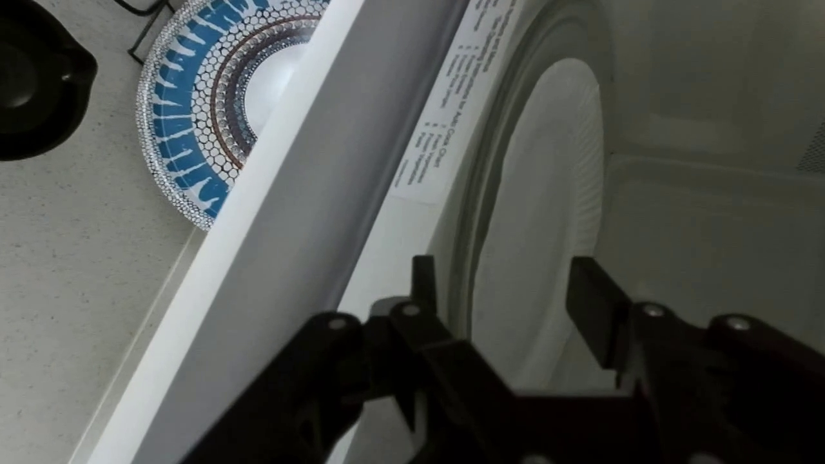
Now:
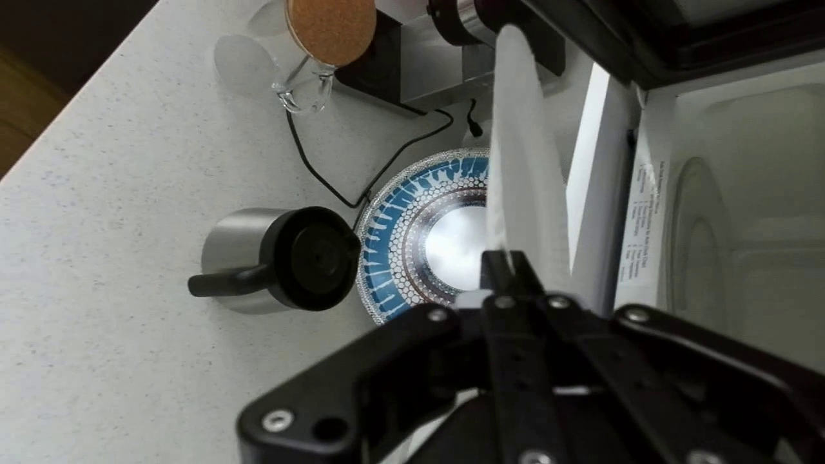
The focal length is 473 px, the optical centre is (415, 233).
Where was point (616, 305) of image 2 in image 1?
[375, 233]
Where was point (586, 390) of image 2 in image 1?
on the gripper
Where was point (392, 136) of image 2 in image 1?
out of view
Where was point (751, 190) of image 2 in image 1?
[653, 72]
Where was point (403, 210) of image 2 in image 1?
[223, 33]
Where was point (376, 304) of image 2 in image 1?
[163, 160]
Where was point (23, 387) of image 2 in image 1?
out of view
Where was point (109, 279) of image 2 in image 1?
out of view
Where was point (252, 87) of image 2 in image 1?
out of view
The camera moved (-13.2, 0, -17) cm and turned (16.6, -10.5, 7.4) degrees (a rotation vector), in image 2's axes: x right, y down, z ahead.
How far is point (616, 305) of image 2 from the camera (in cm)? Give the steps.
In image 1: (375, 233)
Lens distortion: small
Without the rotation = (375, 233) rotated by (-16.6, 10.5, -7.4) degrees = (472, 374)
Parallax in x = 472 − 616 = -144 px
Pixels from centre = 472 − 415 = 57 px
Depth = (focal length × move right − pixels from centre × move ahead) ÷ parallax = (473 × (-13.2) − 57 × (-17)) ÷ (-144) = (-6243.6 − (-969)) ÷ (-144) = -5274.6 ÷ (-144) = 36.6 cm
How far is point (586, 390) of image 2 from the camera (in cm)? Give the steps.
In image 1: it moves with the camera, so can't triangulate
Depth ≈ 9.8 cm
